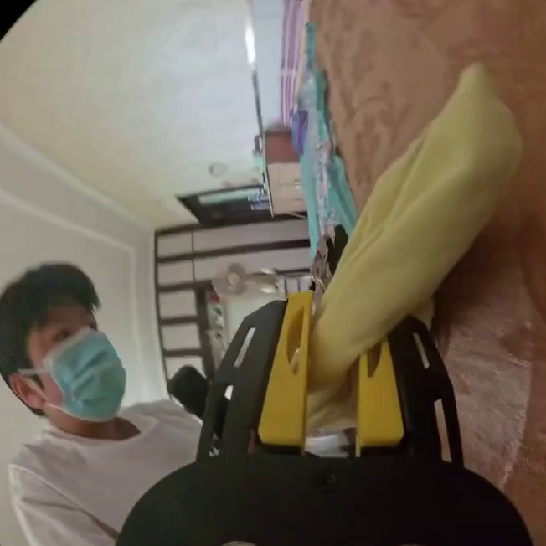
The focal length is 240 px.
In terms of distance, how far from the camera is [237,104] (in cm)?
196.3

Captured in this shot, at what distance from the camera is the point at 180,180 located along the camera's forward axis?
3.186 metres

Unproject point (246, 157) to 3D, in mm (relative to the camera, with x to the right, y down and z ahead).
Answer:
(-377, -1449, 2833)

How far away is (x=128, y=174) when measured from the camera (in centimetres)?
279.9

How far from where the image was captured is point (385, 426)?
52mm

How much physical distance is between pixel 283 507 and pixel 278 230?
183.51 inches

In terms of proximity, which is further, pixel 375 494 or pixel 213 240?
pixel 213 240

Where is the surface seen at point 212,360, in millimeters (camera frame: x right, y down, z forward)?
(-1265, 1697, 4505)

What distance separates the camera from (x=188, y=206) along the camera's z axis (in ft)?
13.050

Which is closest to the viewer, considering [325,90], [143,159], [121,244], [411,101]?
[411,101]

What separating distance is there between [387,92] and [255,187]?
3.377 m

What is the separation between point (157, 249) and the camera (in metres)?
4.711

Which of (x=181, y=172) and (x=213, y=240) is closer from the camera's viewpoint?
(x=181, y=172)

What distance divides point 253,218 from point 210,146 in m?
2.129

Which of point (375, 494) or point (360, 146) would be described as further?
point (360, 146)

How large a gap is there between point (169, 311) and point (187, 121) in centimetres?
355.6

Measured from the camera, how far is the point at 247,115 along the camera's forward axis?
2.126 meters

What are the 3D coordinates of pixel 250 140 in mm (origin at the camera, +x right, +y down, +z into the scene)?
(-308, -1507, 2519)

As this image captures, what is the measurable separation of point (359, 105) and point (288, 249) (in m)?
3.987

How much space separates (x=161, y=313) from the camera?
4.598 meters

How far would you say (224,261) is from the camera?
15.115 ft

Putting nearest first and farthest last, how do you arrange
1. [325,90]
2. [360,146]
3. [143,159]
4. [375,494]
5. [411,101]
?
[375,494], [411,101], [360,146], [325,90], [143,159]

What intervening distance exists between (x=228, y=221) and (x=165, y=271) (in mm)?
1613
